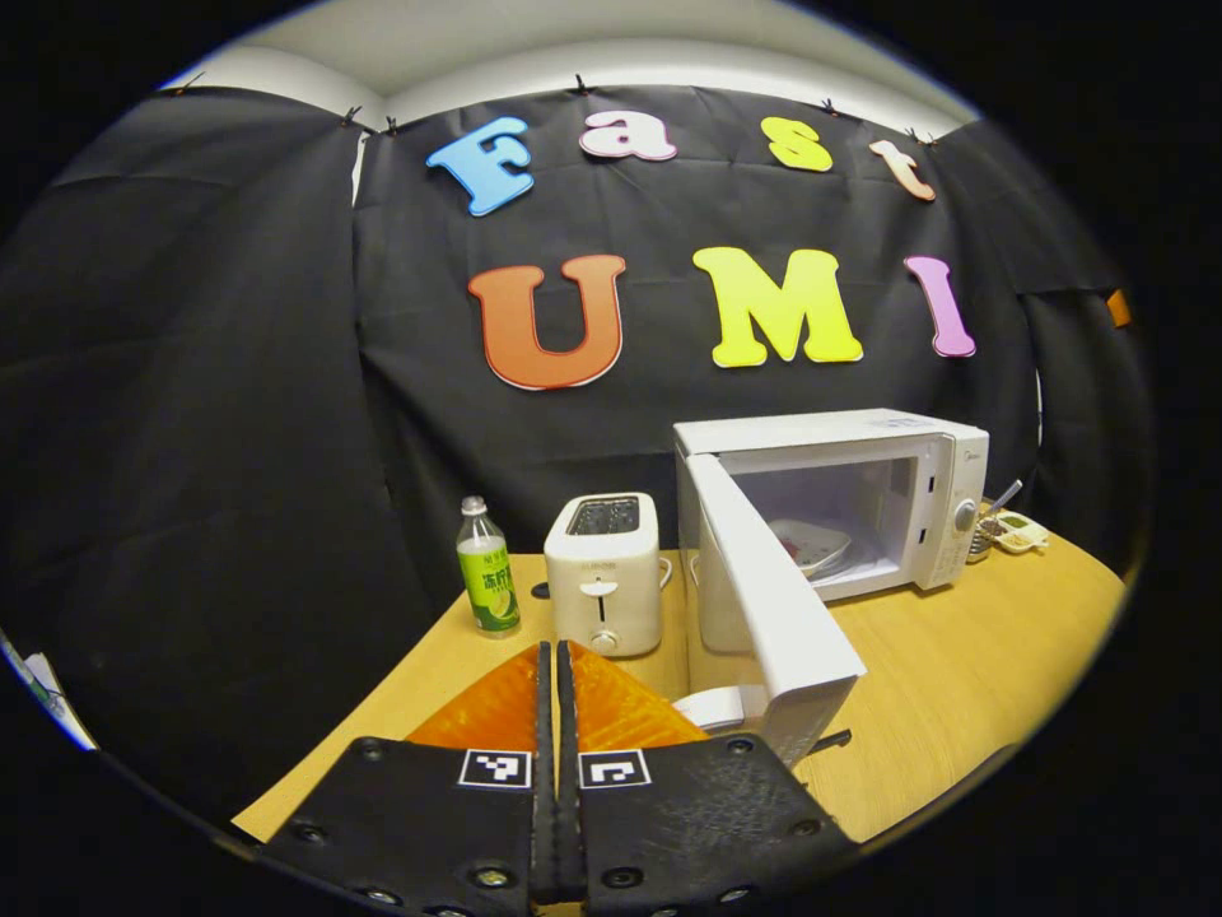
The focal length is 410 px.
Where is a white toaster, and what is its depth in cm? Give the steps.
Pixel: (603, 533)
Edge pixels: (547, 579), (659, 572)
Span in the image = sqrt((659 - 547)^2 + (579 - 572)^2) = 112 px
Actual span ≈ 11.2 cm
Distance from the camera = focal length * actual span / span in the image = 410 * 11.2 / 112 = 41.0 cm
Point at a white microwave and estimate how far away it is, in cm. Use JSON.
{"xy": [830, 498], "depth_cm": 54.3}
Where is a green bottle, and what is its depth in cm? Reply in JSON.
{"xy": [480, 543], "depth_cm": 44.0}
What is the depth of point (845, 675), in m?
0.076
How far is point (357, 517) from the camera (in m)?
0.687
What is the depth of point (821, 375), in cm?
68.5
